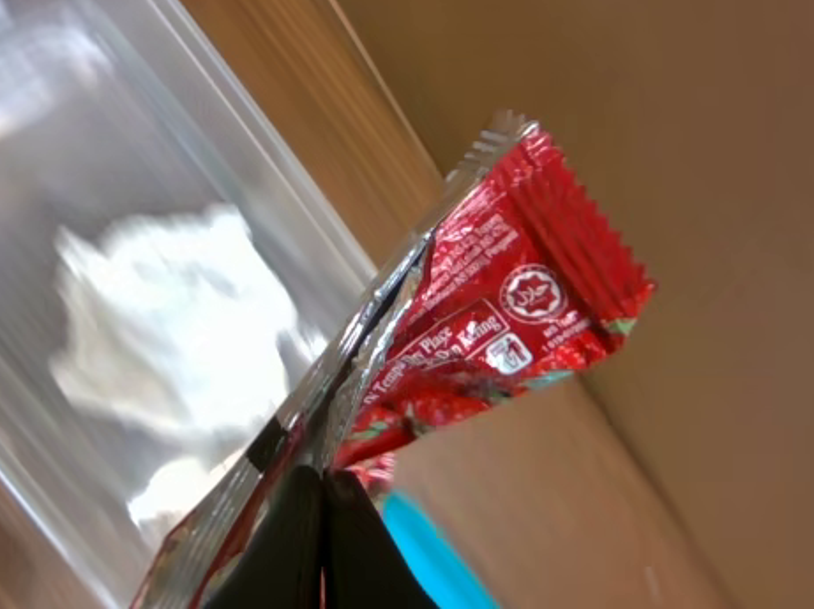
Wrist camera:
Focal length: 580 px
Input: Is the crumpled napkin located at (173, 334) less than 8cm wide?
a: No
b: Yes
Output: a
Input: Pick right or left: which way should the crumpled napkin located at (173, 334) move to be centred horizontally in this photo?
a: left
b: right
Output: b
